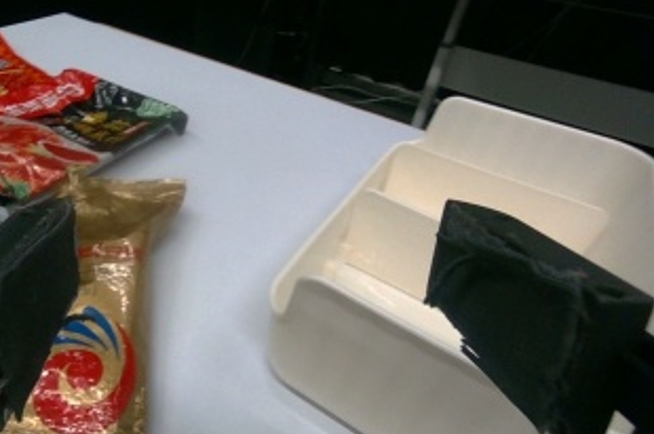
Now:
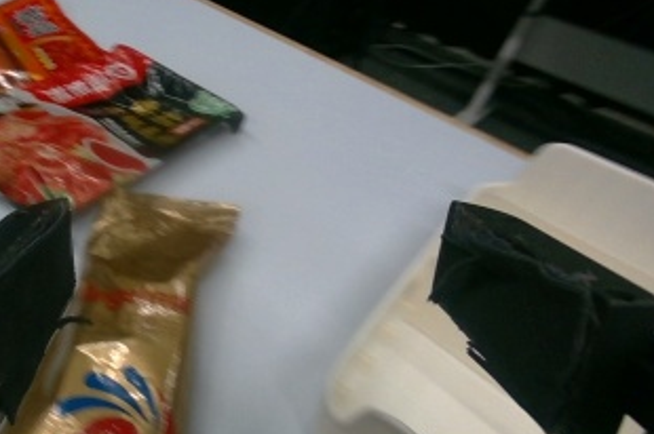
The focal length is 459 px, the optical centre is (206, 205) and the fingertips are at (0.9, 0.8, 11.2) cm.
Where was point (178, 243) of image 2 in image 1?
[131, 213]
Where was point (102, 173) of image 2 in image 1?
[56, 165]
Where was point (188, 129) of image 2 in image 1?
[136, 129]
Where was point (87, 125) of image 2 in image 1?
[40, 130]
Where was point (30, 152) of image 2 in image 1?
out of view
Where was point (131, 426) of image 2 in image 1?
[94, 355]
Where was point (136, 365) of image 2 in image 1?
[95, 305]
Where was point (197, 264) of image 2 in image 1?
[148, 226]
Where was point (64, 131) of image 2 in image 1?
[18, 134]
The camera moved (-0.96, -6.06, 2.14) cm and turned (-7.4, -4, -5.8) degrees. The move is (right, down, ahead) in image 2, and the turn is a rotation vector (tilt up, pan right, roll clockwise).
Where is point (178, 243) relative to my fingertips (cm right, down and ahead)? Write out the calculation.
In image 1: (131, 213)
Lens distortion: small
Corrected for the turn = (131, 213) rotated by (7.4, 4, 5.8) degrees = (166, 148)
Parallax in y = 148 - 243 = -95 px
Pixels from centre = 148 - 205 = -57 px
Depth = (focal length * move down - pixels from centre * move ahead) / parallax = (459 * (-6.06) - (-57) * 2.14) / (-95) = (-2781.54 - (-121.98)) / (-95) = -2659.56 / (-95) = 28.0 cm
Right of the camera = (x - centre x) * depth / focal length = (178 - 206) * 28.0 / 459 = -1.7 cm
Down from the camera = (y - centre y) * depth / focal length = (243 - 205) * 28.0 / 459 = 2.3 cm
From the fingertips = (right, down, depth) - fingertips = (-1.7, 2.3, 28.0) - (0.9, 0.8, 11.2) = (-2.6, 1.5, 16.8) cm
Between the fingers? no
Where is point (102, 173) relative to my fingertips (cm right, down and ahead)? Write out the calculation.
In image 1: (56, 165)
Lens distortion: small
Corrected for the turn = (56, 165) rotated by (7.4, 4, 5.8) degrees = (96, 92)
Parallax in y = 92 - 173 = -81 px
Pixels from centre = 92 - 205 = -113 px
Depth = (focal length * move down - pixels from centre * move ahead) / parallax = (459 * (-6.06) - (-113) * 2.14) / (-81) = (-2781.54 - (-241.82)) / (-81) = -2539.72 / (-81) = 31.4 cm
Right of the camera = (x - centre x) * depth / focal length = (102 - 206) * 31.4 / 459 = -7.1 cm
Down from the camera = (y - centre y) * depth / focal length = (173 - 205) * 31.4 / 459 = -2.2 cm
From the fingertips = (right, down, depth) - fingertips = (-7.1, -2.2, 31.4) - (0.9, 0.8, 11.2) = (-8.0, -3.0, 20.2) cm
Between the fingers? no
